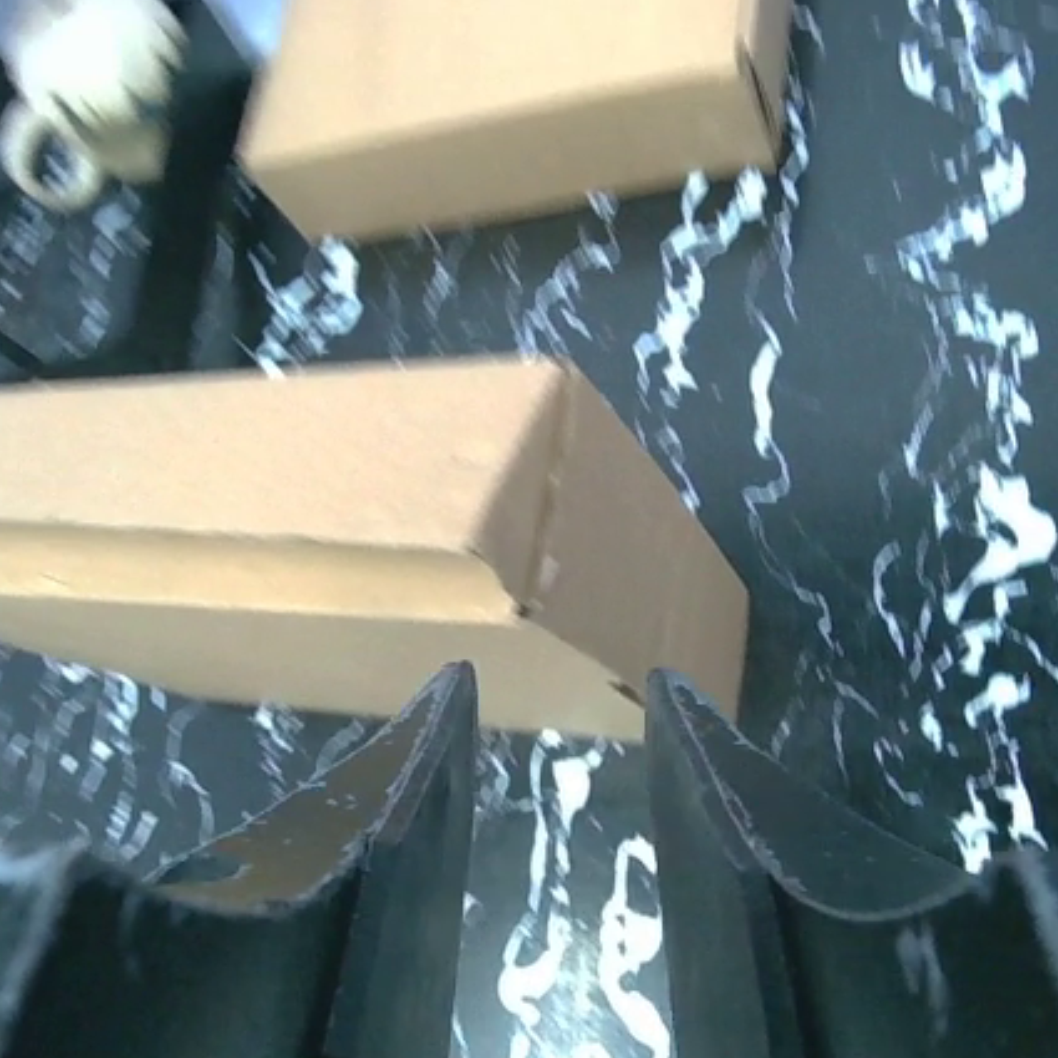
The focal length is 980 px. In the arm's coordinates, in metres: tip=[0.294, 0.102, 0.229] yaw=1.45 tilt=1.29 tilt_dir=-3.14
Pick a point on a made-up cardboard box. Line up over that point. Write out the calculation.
Made-up cardboard box: pixel (441, 90)
Going straight down, the gripper lands at: (811, 844)
Offset right in the image ≈ -0.123 m
Offset up in the image ≈ 0.335 m
Image right, in the arm's axes = (cos(yaw), sin(yaw)) = (cos(1.45), sin(1.45)) = (0.121, 0.993)
Image up, in the arm's axes = (-sin(yaw), cos(yaw)) = (-0.993, 0.121)
Move = offset right · image right + offset up · image up = -0.123 · (0.121, 0.993) + 0.335 · (-0.993, 0.121) = (-0.348, -0.082) m
New position = tip + move = (0.294, 0.102) + (-0.348, -0.082) = (-0.054, 0.020) m
Distance to move = √((-0.348)² + (-0.082)²) = 0.358 m
Lined up before moving (within 0.02 m)? 0.358 ≥ 0.02, so no
